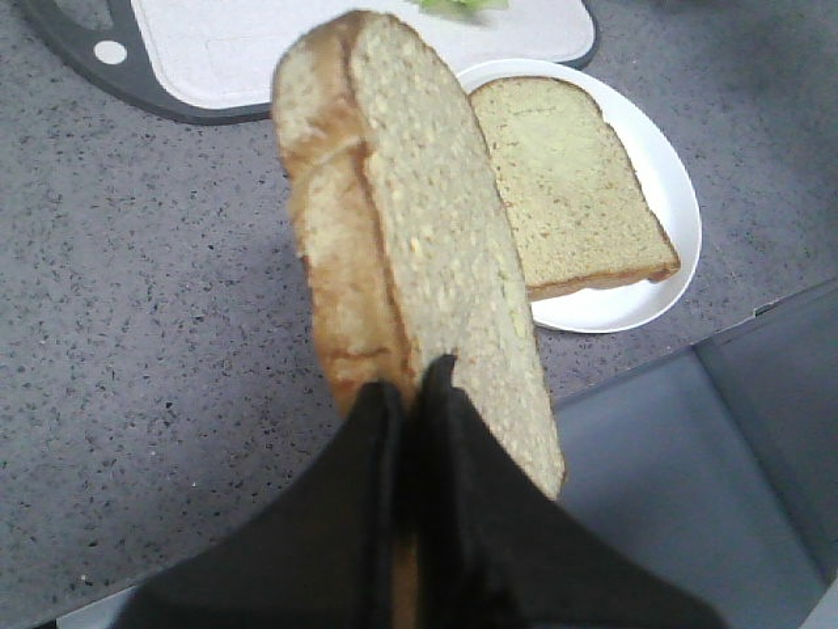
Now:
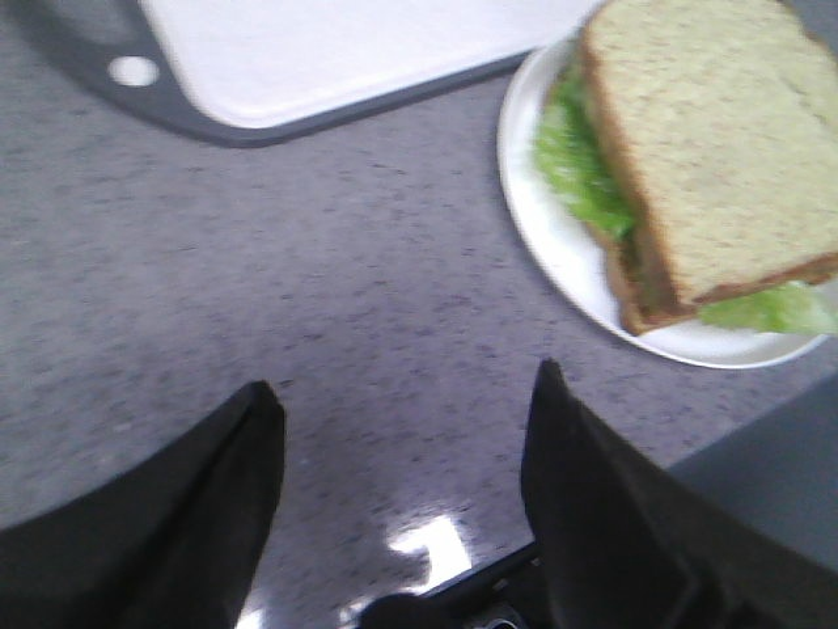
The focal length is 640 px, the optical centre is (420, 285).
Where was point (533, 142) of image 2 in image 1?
hidden
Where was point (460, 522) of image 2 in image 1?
hidden
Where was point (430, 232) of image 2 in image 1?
hidden
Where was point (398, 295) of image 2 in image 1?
hidden
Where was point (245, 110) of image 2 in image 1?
[200, 94]
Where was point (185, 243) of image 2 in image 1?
[131, 190]
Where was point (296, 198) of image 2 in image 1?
[234, 169]
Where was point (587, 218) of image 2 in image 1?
hidden
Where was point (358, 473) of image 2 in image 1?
[258, 395]
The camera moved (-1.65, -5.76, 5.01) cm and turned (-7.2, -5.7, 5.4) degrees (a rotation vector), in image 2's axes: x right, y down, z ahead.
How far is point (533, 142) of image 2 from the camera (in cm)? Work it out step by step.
Match in image 1: hidden, so can't triangulate
Estimated depth ≈ 30.8 cm
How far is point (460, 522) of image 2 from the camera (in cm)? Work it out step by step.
Match in image 1: hidden, so can't triangulate
Estimated depth ≈ 26.0 cm
